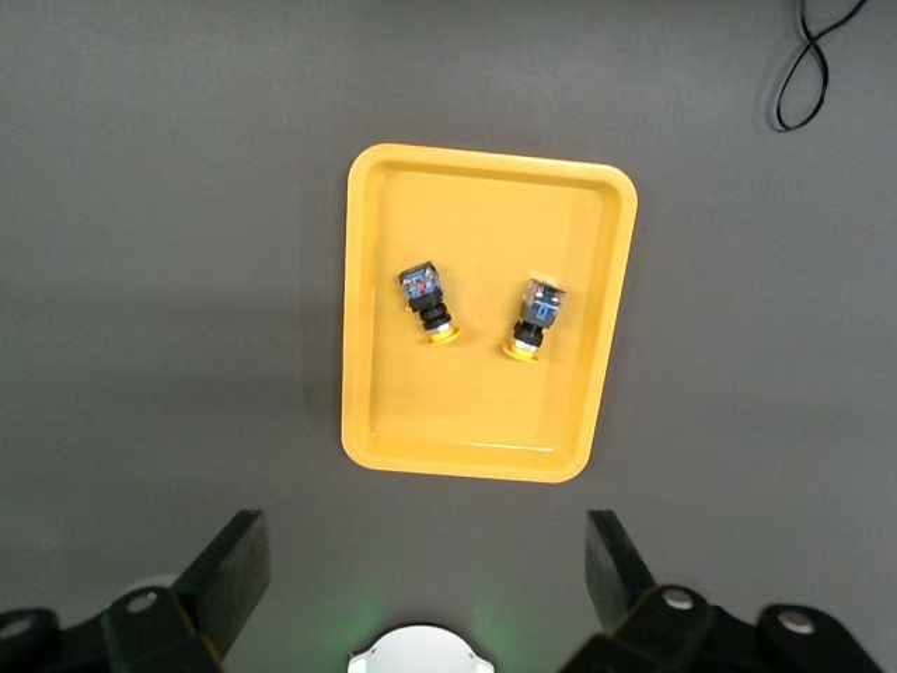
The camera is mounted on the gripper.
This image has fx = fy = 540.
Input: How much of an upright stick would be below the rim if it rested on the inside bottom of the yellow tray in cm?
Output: 2.6
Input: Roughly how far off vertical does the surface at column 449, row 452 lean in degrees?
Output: 29
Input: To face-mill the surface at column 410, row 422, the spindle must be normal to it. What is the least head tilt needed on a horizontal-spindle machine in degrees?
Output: 89
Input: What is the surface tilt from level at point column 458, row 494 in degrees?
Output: 0
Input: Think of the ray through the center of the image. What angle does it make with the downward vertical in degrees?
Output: 18
